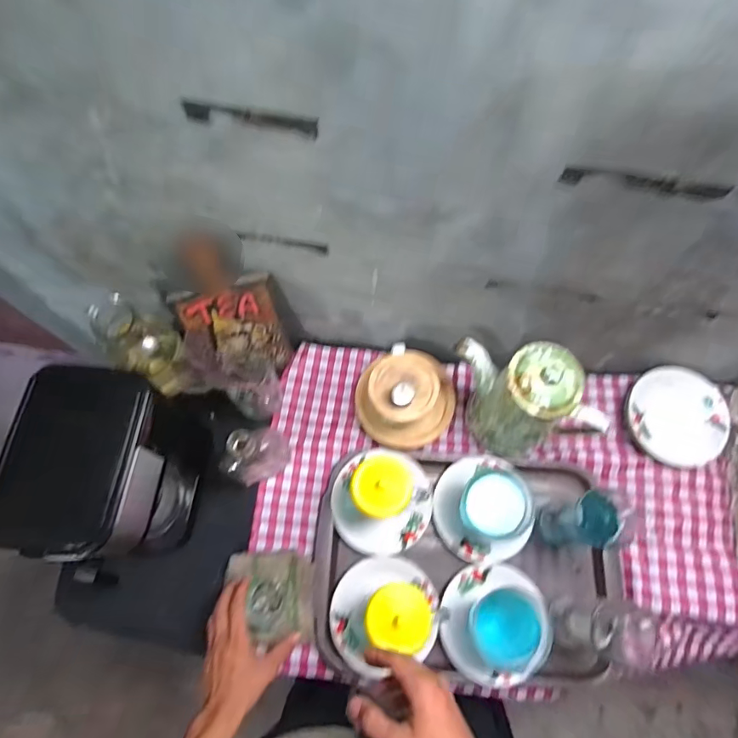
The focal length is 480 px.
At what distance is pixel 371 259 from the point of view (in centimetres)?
60.2

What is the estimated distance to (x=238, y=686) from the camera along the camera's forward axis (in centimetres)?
53.4

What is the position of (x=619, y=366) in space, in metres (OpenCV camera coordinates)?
(0.405, -0.005, 0.769)

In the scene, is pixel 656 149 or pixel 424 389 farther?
pixel 424 389

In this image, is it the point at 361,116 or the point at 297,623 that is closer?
the point at 361,116

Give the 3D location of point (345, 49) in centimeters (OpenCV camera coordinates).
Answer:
(-1.7, -23.6, 35.2)

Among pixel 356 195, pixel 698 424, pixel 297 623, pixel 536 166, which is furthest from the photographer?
pixel 698 424

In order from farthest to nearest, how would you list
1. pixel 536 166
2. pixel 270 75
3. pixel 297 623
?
pixel 297 623 → pixel 536 166 → pixel 270 75

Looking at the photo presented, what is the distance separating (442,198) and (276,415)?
1.428ft

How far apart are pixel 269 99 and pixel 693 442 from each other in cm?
72.9

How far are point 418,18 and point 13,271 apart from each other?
0.705 m

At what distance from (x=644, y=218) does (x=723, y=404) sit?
42.1 centimetres

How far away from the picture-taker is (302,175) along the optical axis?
475 millimetres

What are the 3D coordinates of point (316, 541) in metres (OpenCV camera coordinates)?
(-0.076, 0.250, 0.692)

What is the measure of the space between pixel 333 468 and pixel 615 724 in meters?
1.069

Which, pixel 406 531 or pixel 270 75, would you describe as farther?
pixel 406 531

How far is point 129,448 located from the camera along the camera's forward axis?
49.7 centimetres

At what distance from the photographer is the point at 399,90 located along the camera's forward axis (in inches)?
14.75

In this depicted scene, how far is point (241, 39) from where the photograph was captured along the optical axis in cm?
35.4

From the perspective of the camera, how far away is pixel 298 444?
2.464 feet

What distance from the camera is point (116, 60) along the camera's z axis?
15.21 inches

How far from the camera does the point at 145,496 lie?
1.735 ft

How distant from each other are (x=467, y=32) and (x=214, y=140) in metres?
0.248
